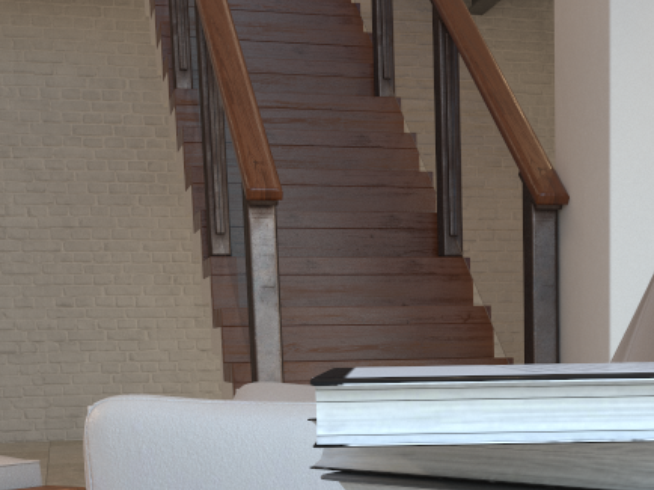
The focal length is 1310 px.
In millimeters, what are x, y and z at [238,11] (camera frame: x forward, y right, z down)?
(6906, -400, -1069)

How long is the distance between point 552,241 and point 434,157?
132 cm

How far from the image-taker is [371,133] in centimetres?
595

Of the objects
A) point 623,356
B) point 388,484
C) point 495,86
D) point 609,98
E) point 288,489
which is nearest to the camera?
point 388,484

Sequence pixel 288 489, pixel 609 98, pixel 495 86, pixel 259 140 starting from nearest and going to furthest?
pixel 288 489, pixel 609 98, pixel 259 140, pixel 495 86

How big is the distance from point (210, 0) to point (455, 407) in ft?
15.8

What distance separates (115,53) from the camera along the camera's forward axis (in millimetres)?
9540

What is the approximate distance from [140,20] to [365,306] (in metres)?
5.17

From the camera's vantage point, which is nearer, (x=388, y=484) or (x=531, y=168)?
(x=388, y=484)

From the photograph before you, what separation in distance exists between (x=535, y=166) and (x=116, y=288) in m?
5.51

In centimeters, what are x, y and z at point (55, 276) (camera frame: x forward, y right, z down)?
(934, -181, 24)

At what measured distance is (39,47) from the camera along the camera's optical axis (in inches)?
372

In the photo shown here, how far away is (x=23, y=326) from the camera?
9265 millimetres

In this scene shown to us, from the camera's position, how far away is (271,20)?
6.93 metres

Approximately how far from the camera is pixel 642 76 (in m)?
3.95

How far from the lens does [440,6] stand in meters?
5.27

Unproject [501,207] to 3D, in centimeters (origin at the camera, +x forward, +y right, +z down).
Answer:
(470, 60, -13)

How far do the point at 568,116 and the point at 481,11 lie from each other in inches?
230

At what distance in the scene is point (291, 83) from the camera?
21.1 ft

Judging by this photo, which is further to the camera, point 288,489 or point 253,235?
point 253,235

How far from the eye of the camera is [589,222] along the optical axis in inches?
159

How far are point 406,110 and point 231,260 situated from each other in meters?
1.48

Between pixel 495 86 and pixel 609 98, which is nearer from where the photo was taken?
pixel 609 98
